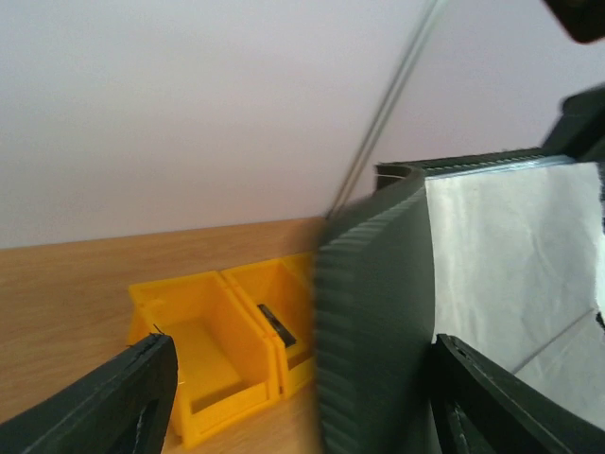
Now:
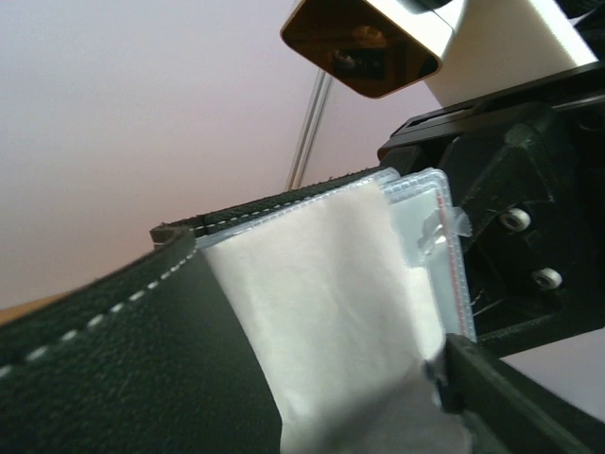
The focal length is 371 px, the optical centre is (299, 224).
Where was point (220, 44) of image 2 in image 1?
[310, 12]
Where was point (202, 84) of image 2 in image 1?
[286, 51]
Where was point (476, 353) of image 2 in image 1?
on the gripper
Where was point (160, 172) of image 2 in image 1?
[232, 135]
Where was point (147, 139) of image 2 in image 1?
[226, 100]
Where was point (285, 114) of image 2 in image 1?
[361, 94]
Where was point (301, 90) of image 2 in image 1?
[380, 70]
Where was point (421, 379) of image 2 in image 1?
moved
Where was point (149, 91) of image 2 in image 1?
[235, 51]
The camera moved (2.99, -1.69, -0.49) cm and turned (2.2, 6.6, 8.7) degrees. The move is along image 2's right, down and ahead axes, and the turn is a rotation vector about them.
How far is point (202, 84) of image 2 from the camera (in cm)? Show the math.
Same point in image 1: (286, 51)
Lens distortion: small
Without the rotation = (286, 51) rotated by (-2.2, -6.6, -8.7) degrees = (219, 73)
Disparity in x = 219 - 202 = 17 px
Pixels from centre = 219 - 299 = -80 px
Depth = (focal length * move right - pixels from centre * move ahead) / disparity = (371 * 2.99 - (-80) * (-0.49)) / 17 = (1109.29 - 39.2) / 17 = 1070.09 / 17 = 62.9 cm
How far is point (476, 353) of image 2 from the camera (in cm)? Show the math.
Same point in image 1: it moves with the camera, so can't triangulate
Estimated depth ~ 7.9 cm
